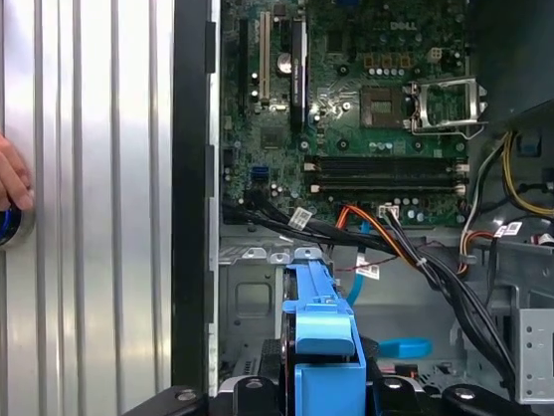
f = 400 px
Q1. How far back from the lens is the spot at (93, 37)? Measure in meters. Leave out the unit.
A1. 0.416

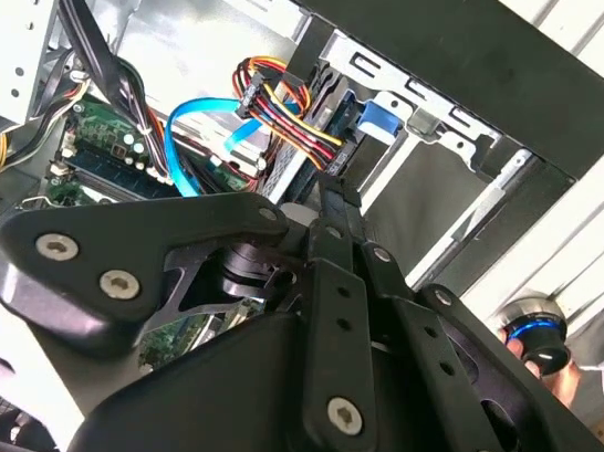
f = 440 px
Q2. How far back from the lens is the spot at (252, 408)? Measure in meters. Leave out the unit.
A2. 0.065

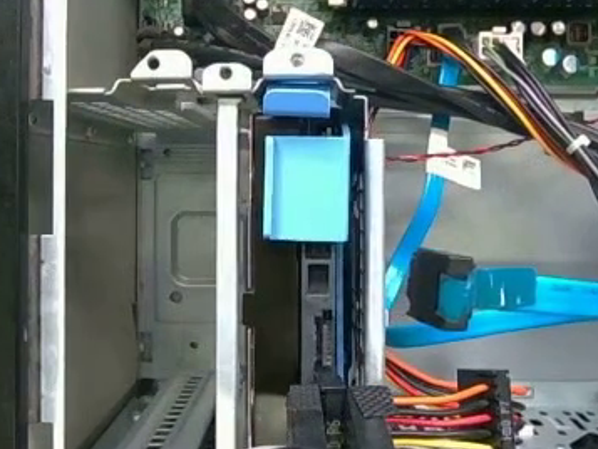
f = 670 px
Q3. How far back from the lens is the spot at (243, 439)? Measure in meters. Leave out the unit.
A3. 0.177

